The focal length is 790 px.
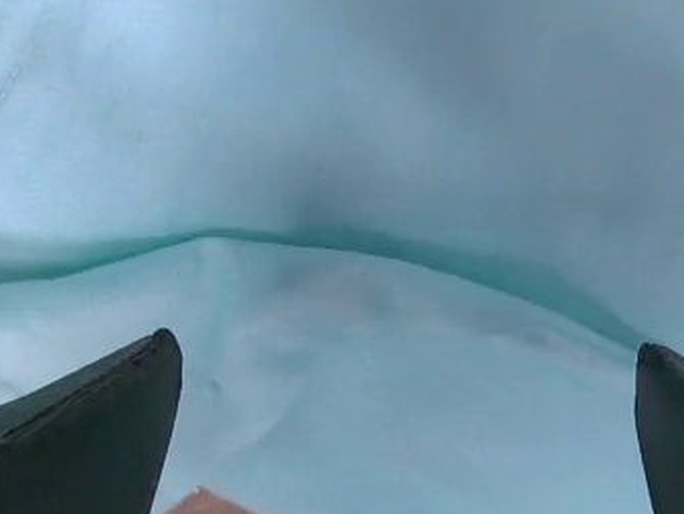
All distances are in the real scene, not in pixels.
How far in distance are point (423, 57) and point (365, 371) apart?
0.298ft

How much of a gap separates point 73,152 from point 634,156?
0.132 meters

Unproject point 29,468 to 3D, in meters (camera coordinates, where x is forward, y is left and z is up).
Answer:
(0.100, 0.038, -0.026)

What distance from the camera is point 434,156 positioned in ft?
0.615

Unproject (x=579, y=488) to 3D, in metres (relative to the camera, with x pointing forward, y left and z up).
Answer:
(0.249, -0.077, -0.075)

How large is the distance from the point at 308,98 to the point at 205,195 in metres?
0.035

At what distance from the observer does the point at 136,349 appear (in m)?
0.140

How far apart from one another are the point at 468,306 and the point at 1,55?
4.90 inches

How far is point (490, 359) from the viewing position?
0.221 meters

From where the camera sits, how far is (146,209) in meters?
0.196

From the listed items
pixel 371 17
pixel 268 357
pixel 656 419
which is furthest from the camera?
pixel 268 357

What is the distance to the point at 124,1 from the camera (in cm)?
17.0

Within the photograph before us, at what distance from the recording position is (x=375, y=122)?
183 mm

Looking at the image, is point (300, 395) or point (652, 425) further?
point (300, 395)

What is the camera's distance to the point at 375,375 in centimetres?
22.4

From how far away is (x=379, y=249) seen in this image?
201 mm

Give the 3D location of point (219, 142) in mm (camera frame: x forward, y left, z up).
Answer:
(187, 28, 26)

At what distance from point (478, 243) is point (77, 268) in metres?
0.100

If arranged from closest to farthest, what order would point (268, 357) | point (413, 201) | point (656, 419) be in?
point (656, 419) → point (413, 201) → point (268, 357)

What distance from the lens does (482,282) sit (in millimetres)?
206

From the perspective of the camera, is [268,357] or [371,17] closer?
[371,17]
